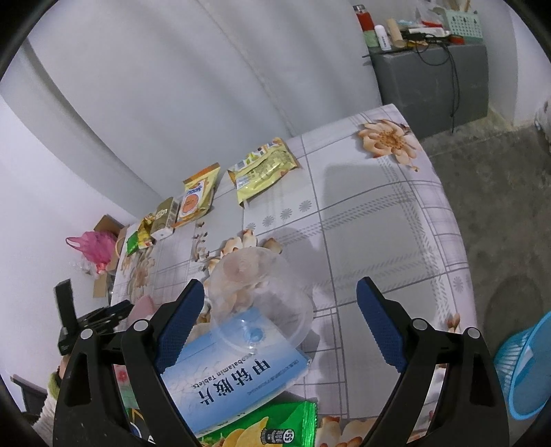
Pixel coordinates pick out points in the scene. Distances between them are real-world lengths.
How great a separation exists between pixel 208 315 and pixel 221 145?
79.4 centimetres

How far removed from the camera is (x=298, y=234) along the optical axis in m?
0.221

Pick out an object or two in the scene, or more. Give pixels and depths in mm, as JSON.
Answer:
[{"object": "box", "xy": [238, 375], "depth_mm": 117}]

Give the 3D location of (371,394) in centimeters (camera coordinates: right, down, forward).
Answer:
(6.8, 12.6, 11.0)

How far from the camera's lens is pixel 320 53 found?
1.776 ft

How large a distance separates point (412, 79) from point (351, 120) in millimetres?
537

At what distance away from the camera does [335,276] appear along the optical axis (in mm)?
177

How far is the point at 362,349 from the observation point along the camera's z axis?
134 mm

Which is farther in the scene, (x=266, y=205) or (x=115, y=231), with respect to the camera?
(x=115, y=231)

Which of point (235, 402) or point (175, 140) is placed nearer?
point (235, 402)

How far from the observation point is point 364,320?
146 mm

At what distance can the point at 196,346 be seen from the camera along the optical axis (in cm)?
13.8

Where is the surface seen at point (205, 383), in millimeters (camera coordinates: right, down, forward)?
(-52, 110, 111)

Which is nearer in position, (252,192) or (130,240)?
(252,192)

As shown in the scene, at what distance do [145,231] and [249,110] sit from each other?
0.603m

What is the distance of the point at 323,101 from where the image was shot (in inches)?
27.46

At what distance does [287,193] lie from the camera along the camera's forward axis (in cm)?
25.8

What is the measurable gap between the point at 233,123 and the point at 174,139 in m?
0.275
